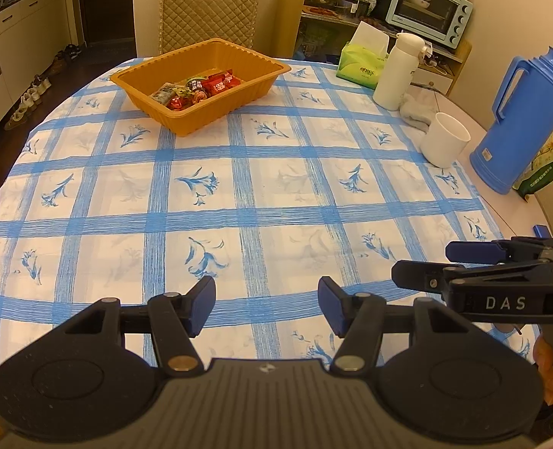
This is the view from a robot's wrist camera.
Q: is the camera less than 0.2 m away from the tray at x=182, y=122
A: No
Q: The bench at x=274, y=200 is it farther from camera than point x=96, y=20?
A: No
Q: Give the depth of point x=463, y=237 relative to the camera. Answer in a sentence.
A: It's about 0.394 m away.
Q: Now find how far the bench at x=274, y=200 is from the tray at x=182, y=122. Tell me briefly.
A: About 0.176 m apart.
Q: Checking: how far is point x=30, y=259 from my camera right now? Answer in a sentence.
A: It's roughly 0.257 m from the lens.
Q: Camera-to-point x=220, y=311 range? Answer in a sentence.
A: Its depth is about 0.280 m.
